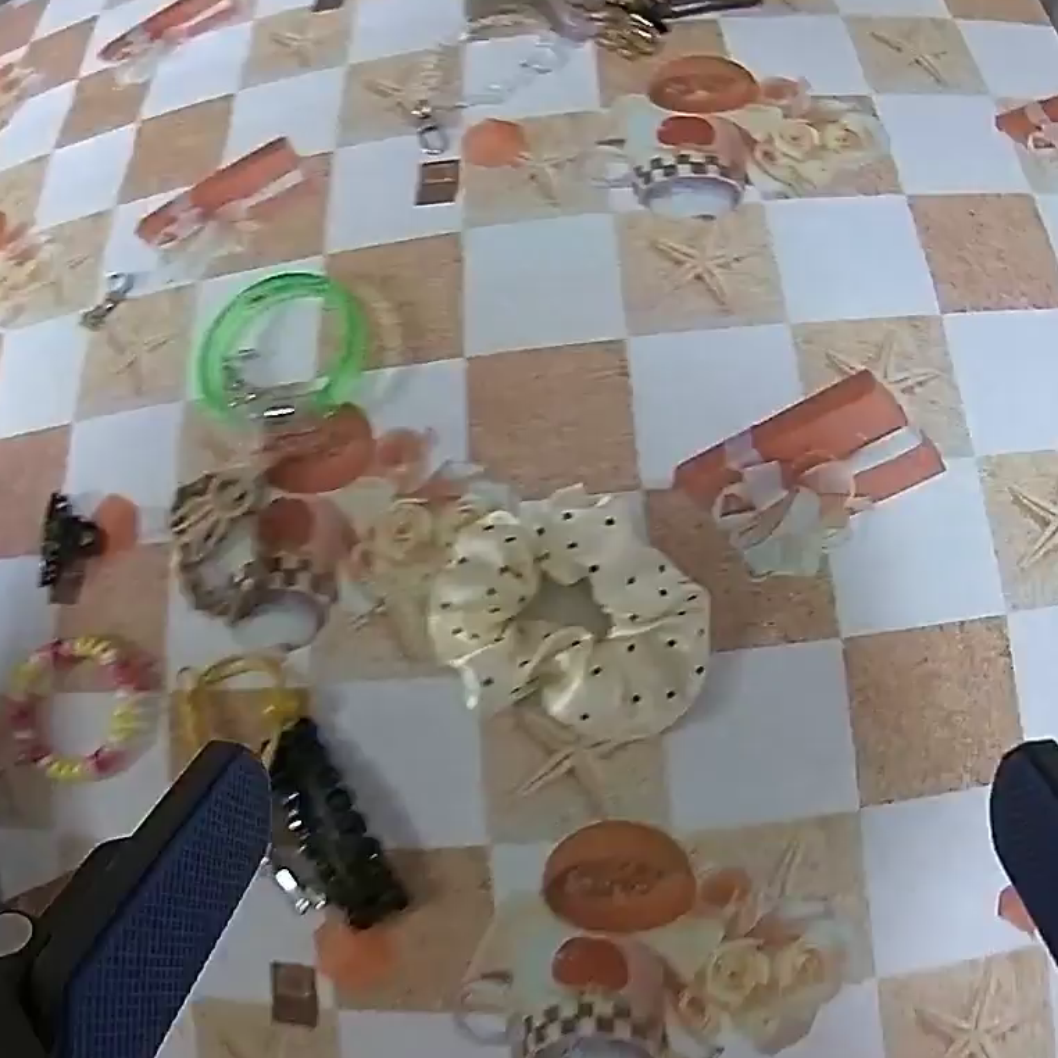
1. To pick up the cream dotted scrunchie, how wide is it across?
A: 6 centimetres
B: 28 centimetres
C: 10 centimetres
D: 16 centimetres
C
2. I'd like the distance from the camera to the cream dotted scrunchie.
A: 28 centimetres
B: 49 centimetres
A
